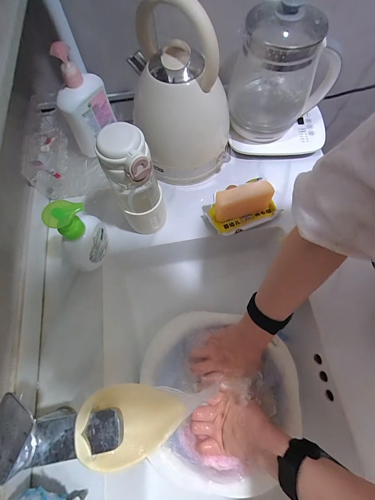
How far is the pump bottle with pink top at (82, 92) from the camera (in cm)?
46.2
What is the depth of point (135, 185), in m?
0.367
